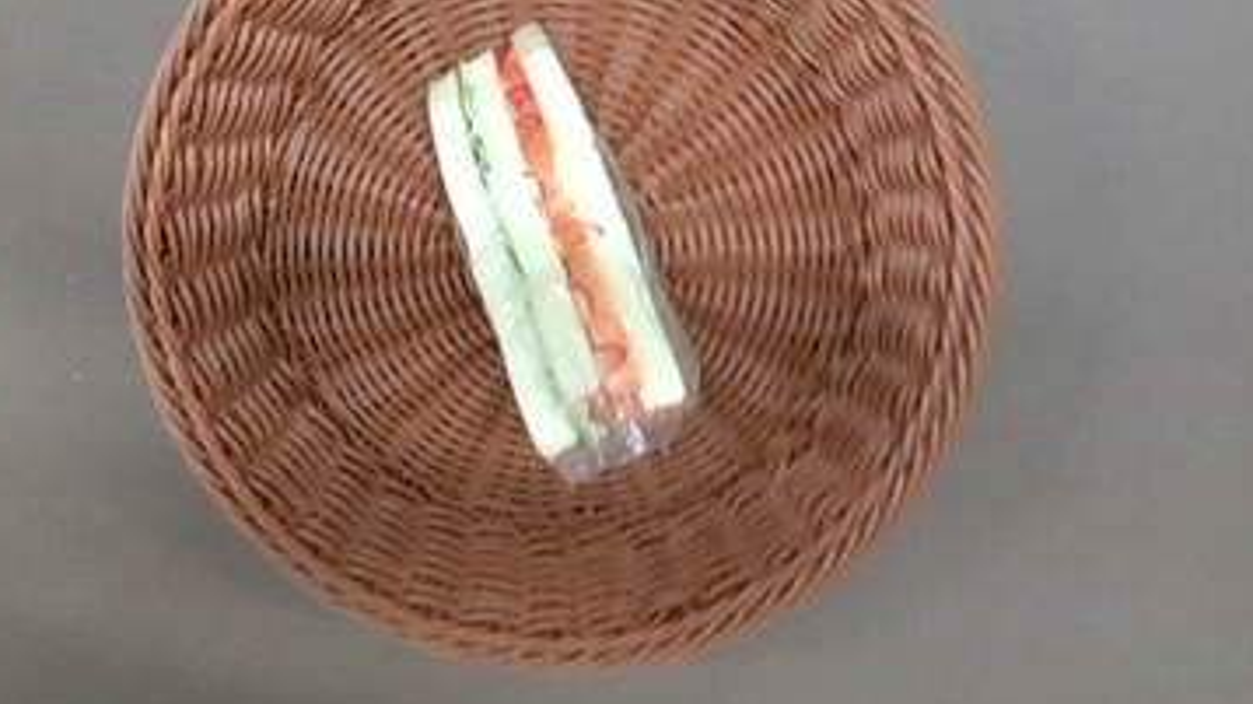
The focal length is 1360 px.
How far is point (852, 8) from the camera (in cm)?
43.8
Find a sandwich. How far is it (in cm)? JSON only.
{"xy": [596, 362], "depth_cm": 39.5}
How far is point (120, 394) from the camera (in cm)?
52.9
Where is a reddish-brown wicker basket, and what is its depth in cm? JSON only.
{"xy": [775, 92], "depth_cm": 47.9}
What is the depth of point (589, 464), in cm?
39.6
